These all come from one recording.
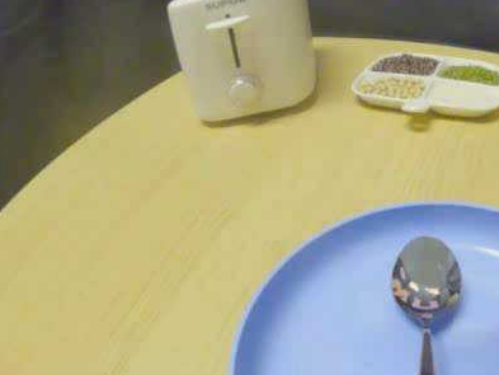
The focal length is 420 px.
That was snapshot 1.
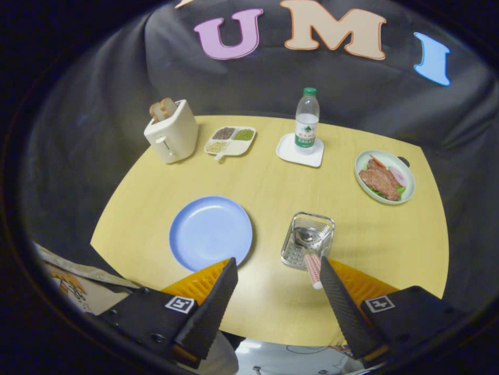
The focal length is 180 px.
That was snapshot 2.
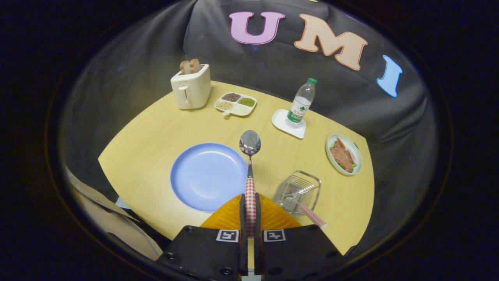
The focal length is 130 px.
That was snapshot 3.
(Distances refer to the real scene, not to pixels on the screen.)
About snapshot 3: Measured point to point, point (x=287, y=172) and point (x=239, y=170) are 0.143 metres apart.
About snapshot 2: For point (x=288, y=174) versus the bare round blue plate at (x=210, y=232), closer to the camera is the bare round blue plate at (x=210, y=232).
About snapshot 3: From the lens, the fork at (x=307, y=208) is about 0.203 metres away.
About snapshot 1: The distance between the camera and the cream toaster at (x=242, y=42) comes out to 0.374 metres.
